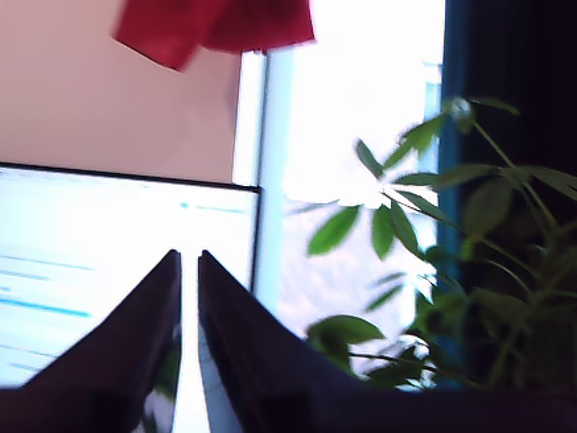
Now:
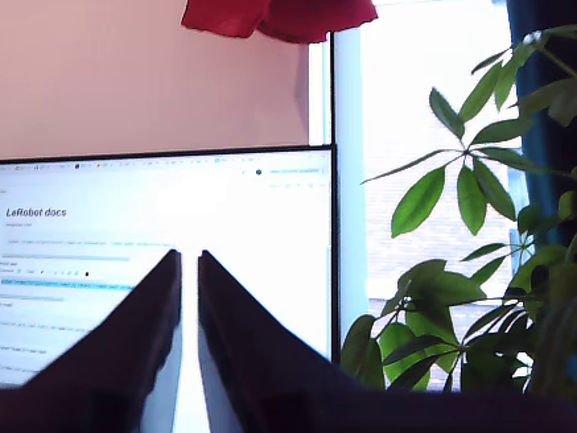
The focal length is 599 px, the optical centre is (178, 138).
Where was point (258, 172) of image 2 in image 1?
[183, 205]
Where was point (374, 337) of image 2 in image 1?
hidden
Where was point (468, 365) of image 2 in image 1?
hidden
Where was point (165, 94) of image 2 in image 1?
[95, 84]
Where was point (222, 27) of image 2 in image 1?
[155, 50]
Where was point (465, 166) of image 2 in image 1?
[382, 205]
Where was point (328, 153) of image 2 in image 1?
[253, 196]
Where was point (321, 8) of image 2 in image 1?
[261, 22]
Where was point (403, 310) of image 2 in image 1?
hidden
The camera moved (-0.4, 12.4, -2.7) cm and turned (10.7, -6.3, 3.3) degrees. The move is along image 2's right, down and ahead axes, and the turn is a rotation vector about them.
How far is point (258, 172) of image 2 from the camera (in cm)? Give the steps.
Match in image 1: (183, 205)
Lens distortion: small
Corrected for the turn = (183, 205) rotated by (-10.7, 6.3, -3.3) degrees = (258, 321)
Shift in y = 321 - 172 = 149 px
Pixels from centre = 321 - 138 = 183 px
Depth = (focal length × move down - pixels from centre × move ahead) / shift = (599 × 12.4 - 183 × (-2.7)) / 149 = (7427.6 - (-494.1)) / 149 = 7921.7 / 149 = 53.2 cm
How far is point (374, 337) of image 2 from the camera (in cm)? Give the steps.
Match in image 1: hidden, so can't triangulate
Depth ≈ 48.7 cm
